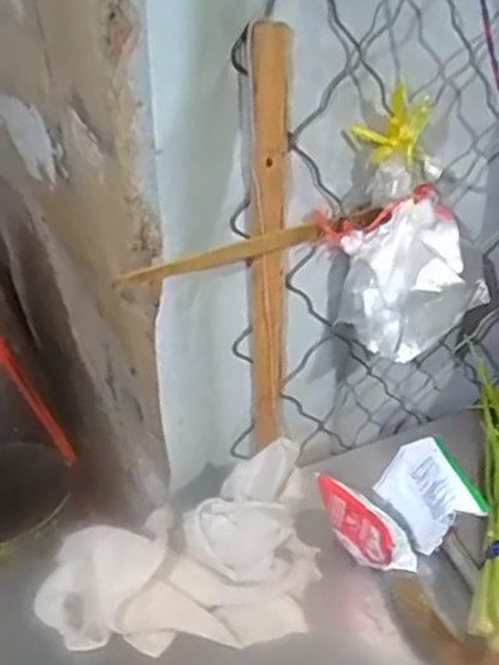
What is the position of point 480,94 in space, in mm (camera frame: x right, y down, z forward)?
(284, -286, 890)

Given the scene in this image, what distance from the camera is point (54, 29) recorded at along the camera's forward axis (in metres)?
0.81

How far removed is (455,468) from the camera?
729 mm

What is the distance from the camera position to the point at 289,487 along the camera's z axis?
2.676ft

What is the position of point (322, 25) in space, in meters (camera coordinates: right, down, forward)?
(0.081, -0.312, 0.793)

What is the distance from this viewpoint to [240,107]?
0.79m

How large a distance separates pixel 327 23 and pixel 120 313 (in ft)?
1.40

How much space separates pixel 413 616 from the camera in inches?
26.99

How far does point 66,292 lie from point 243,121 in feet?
1.62

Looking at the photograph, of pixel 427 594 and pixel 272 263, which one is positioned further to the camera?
pixel 272 263

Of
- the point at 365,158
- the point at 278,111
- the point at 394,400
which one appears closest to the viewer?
the point at 278,111

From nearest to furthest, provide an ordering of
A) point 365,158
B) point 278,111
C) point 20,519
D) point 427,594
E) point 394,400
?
1. point 427,594
2. point 278,111
3. point 365,158
4. point 394,400
5. point 20,519

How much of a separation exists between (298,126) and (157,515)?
45.5 centimetres

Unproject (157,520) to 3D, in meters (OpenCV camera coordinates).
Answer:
(-0.097, 0.202, 0.751)

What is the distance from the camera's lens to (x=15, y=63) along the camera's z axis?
971mm

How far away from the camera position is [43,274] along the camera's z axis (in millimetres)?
1254

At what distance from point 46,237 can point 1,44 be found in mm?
266

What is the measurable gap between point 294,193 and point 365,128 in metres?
0.12

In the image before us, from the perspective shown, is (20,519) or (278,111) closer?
(278,111)

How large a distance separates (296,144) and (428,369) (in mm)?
476

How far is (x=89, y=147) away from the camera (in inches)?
33.21

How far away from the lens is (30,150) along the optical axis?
1060mm

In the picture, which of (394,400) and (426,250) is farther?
(394,400)
